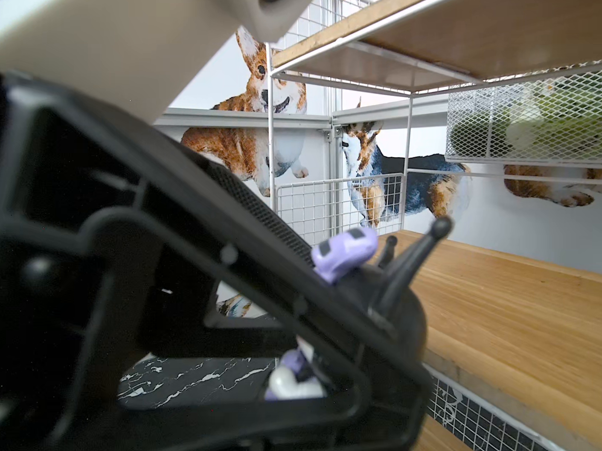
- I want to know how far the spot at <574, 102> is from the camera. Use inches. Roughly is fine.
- 11in.
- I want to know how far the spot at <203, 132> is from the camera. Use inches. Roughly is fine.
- 24in.
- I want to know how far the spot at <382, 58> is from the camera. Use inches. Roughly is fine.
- 8in.
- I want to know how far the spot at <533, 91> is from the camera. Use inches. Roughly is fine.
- 12in.
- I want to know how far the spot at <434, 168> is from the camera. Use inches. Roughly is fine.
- 22in.
